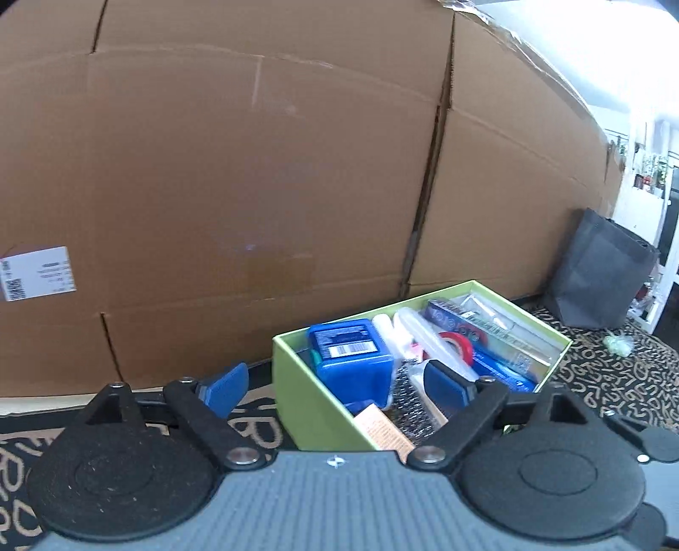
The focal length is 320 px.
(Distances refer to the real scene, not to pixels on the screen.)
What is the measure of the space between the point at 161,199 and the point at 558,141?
609 millimetres

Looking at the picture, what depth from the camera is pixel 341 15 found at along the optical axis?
204mm

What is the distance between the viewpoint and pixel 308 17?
0.194 metres

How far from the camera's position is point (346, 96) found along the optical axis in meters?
0.247

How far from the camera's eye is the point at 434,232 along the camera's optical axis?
370 millimetres

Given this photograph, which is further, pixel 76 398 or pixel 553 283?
pixel 553 283

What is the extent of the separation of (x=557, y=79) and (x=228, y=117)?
54.6cm

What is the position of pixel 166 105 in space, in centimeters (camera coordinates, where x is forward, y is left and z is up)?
(18.2, 12.5, 13.5)

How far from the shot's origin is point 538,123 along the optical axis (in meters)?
0.374

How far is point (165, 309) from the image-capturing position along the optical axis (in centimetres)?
25.4

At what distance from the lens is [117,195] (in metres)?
0.193

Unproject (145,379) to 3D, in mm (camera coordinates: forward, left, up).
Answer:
(270, 194, -96)

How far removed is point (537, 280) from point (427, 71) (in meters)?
0.512

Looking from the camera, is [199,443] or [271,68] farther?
[271,68]

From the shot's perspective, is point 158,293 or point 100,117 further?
point 158,293

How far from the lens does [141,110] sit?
173 millimetres

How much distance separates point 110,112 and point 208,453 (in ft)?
0.779
